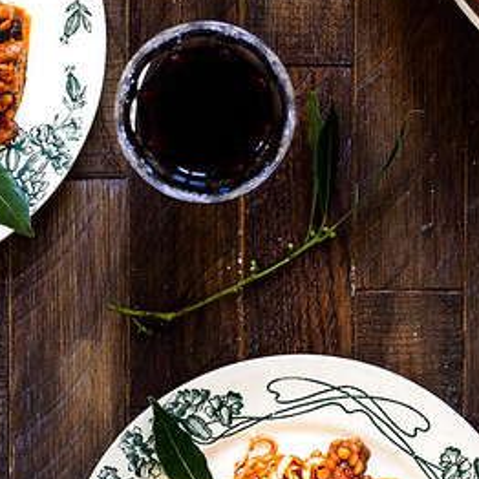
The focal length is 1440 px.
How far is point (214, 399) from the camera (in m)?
0.700
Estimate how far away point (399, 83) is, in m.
0.724
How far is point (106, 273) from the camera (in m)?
0.723
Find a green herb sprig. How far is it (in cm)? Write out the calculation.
Position in the image: (317, 209)
Edge pixels: (149, 333), (408, 114)
Apparent size = √((408 − 149)² + (333 − 114)²) = 339 px
True size ≈ 16.7 cm
Distance from the camera = focal length × true size ÷ apparent size = 1440 × 16.7 ÷ 339 = 70.9 cm
